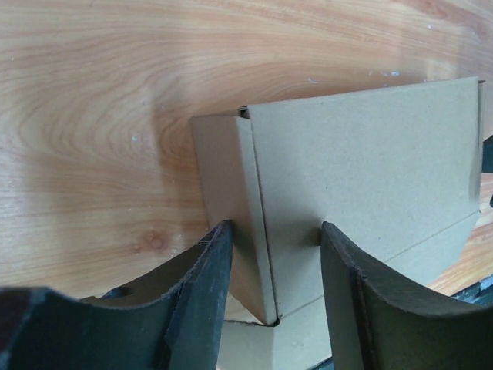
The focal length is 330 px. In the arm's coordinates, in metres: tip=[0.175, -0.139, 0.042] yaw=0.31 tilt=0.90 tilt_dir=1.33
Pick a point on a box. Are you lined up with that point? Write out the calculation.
Box: pixel (360, 159)
Spot straight below the gripper: (275, 227)
Gap right in the image ≈ 0.041 m
Gap up in the image ≈ 0.030 m
Image right, in the arm's axes = (cos(yaw), sin(yaw)) = (cos(0.31), sin(0.31)) = (0.952, 0.305)
Image up, in the arm's axes = (-sin(yaw), cos(yaw)) = (-0.305, 0.952)
Move = gap right · image right + gap up · image up = 0.041 · (0.952, 0.305) + 0.030 · (-0.305, 0.952) = (0.030, 0.041) m
Target = tip + move = (0.175, -0.139) + (0.030, 0.041) = (0.205, -0.098) m
Distance to move = √(0.030² + 0.041²) = 0.051 m
Lined up (within 0.02 m)? 0.051 ≥ 0.02, so no
